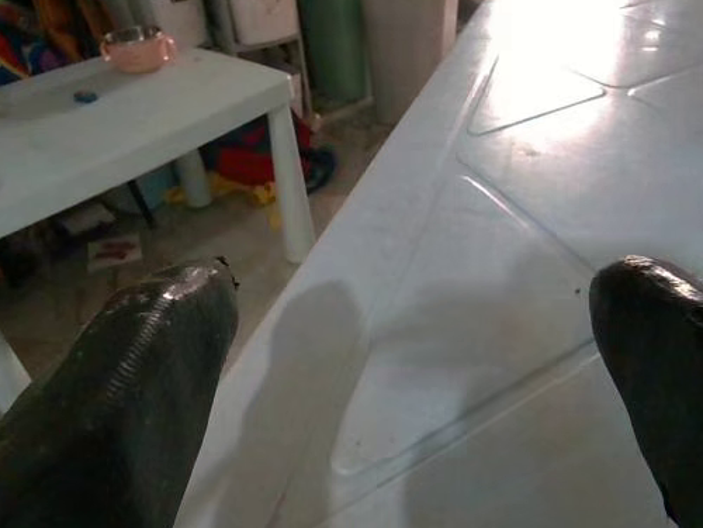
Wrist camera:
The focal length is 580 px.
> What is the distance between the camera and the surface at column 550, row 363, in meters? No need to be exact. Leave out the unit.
0.15
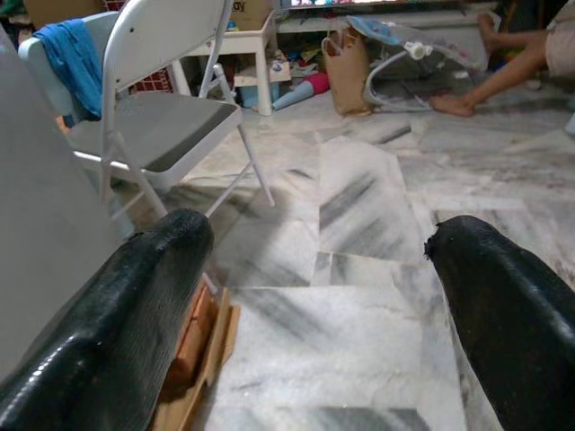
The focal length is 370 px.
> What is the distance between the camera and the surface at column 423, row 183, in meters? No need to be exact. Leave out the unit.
1.32
